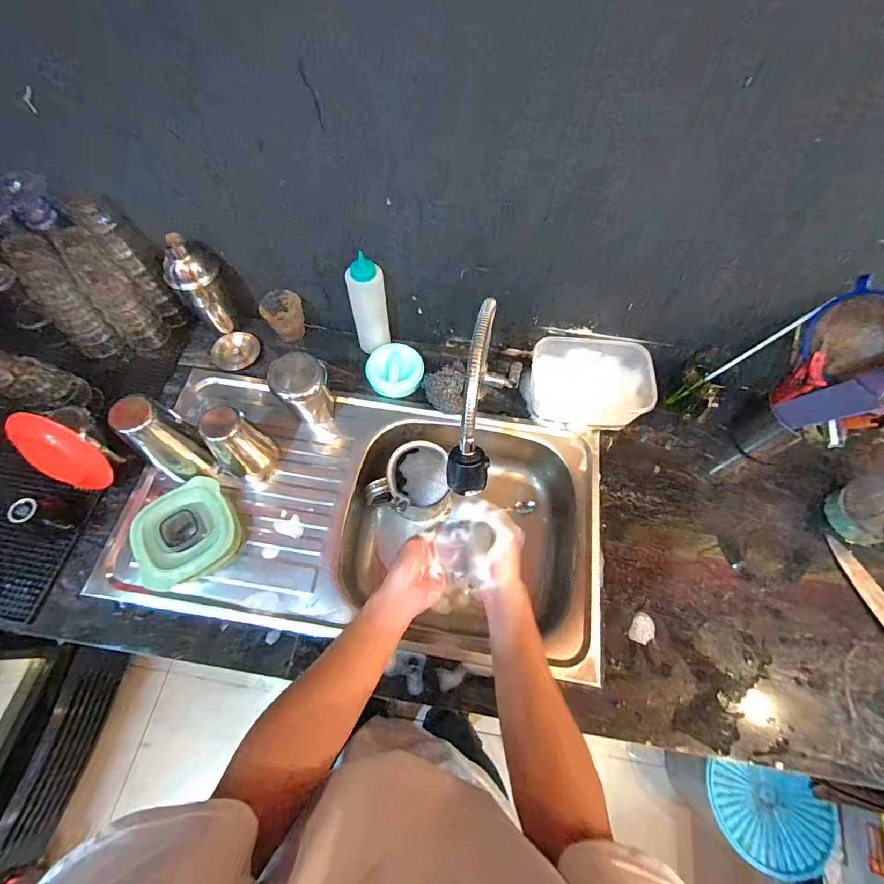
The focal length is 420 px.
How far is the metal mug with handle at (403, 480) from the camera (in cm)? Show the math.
Edges: (365, 490), (450, 490)
True size ≈ 15.3 cm
Size in pixels = 450 - 365 = 85 px
Distance from the camera = focal length * true size / size in pixels = 420 * 15.3 / 85 = 75.6 cm
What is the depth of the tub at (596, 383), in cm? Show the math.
Edges: (519, 389), (657, 389)
True size ≈ 24.4 cm
Size in pixels = 657 - 519 = 138 px
Distance from the camera = focal length * true size / size in pixels = 420 * 24.4 / 138 = 74.3 cm
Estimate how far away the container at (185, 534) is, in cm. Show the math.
Edges: (135, 563), (234, 507)
True size ≈ 17.1 cm
Size in pixels = sqrt((234 - 135)^2 + (563 - 507)^2) = 114 px
Distance from the camera = focal length * true size / size in pixels = 420 * 17.1 / 114 = 63.0 cm
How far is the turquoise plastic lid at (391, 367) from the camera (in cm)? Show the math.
Edges: (364, 370), (424, 370)
True size ≈ 11.1 cm
Size in pixels = 424 - 364 = 60 px
Distance from the camera = focal length * true size / size in pixels = 420 * 11.1 / 60 = 77.7 cm
